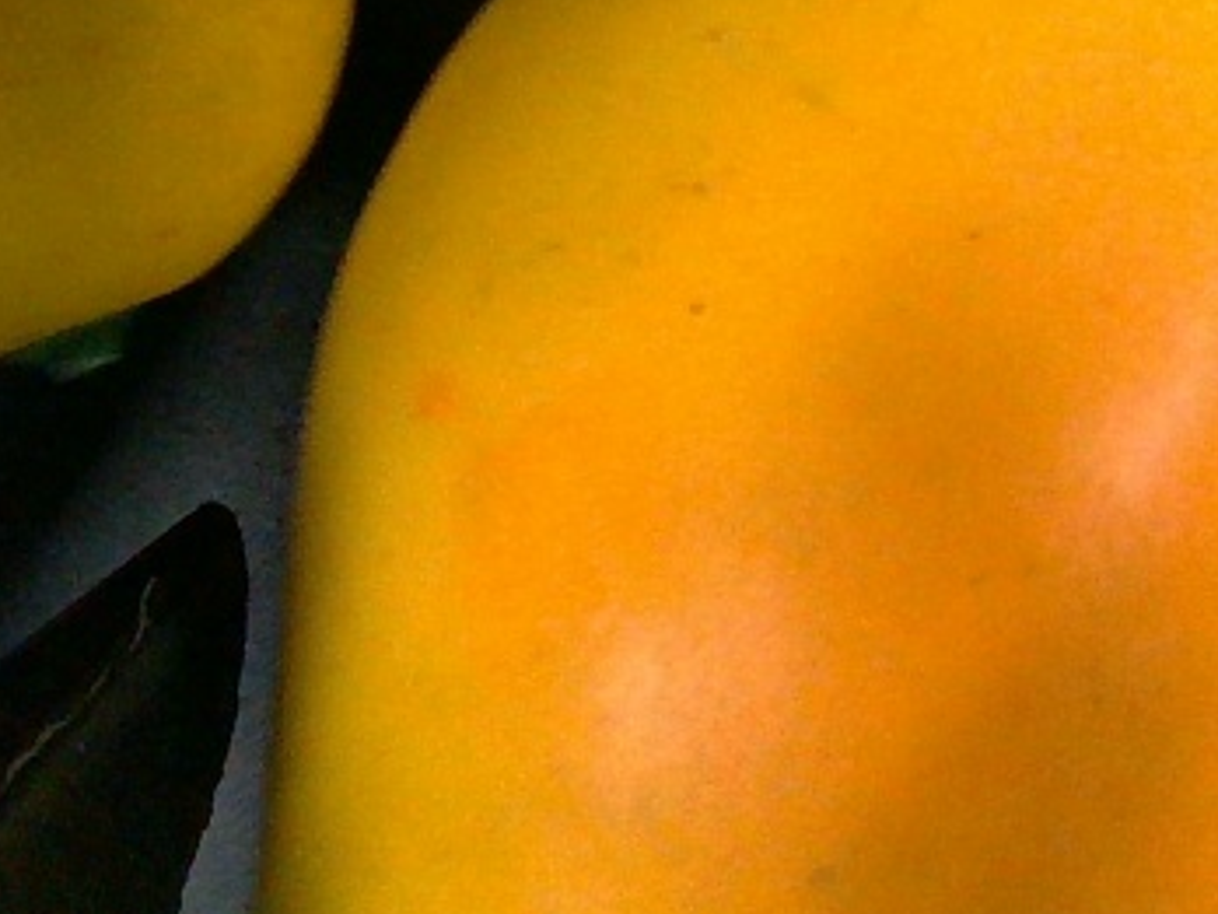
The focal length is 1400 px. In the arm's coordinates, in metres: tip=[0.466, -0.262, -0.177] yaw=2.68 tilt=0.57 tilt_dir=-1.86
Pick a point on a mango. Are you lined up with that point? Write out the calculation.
Mango: pixel (911, 414)
Going straight down, the gripper lands at: (811, 566)
Error right in the picture ≈ 0.005 m
Error up in the picture ≈ 0.015 m
Picture right, in the arm's axes = (cos(yaw), sin(yaw)) = (cos(2.68), sin(2.68)) = (-0.895, 0.445)
Picture up, in the arm's axes = (-sin(yaw), cos(yaw)) = (-0.445, -0.895)
Move = error right × picture right + error up × picture up = 0.005 × (-0.895, 0.445) + 0.015 × (-0.445, -0.895) = (-0.011, -0.011) m
Target = tip + move = (0.466, -0.262) + (-0.011, -0.011) = (0.455, -0.273) m
Length of the move = √((-0.011)² + (-0.011)²) = 0.016 m
Lined up (within 0.02 m)? 0.016 < 0.02, so yes
